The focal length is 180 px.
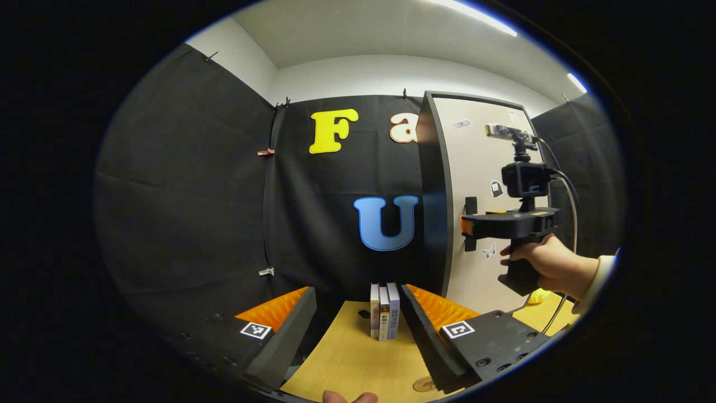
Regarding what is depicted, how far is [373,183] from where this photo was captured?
910mm

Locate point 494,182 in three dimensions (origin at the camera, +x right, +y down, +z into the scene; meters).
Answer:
(0.370, -0.064, 0.376)

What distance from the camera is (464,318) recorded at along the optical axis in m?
0.07

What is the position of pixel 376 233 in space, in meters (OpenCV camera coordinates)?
(0.100, 0.169, 0.882)

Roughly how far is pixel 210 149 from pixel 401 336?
45.48 inches

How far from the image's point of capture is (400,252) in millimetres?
875

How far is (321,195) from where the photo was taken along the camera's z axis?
0.92m

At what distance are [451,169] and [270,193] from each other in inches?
33.85

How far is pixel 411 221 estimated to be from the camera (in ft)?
2.85

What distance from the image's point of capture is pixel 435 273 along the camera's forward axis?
0.49 m

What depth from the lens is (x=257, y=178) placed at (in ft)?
2.72

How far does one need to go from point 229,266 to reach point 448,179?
2.872 ft

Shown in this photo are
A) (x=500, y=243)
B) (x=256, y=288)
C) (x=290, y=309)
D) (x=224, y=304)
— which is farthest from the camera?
(x=256, y=288)

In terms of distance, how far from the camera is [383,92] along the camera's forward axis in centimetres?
95.4

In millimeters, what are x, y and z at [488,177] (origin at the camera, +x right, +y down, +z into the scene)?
(352, -78, 379)

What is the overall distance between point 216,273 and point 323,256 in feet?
1.83

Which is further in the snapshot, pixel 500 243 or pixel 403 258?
pixel 403 258

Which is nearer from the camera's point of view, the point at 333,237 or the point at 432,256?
the point at 432,256

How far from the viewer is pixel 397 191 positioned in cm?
89.7

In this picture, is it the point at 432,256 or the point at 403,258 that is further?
the point at 403,258

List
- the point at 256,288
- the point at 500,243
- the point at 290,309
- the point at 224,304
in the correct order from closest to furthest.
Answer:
the point at 290,309, the point at 500,243, the point at 224,304, the point at 256,288

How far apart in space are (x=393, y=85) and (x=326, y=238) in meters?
1.19

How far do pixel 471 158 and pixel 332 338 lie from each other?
34.36 inches
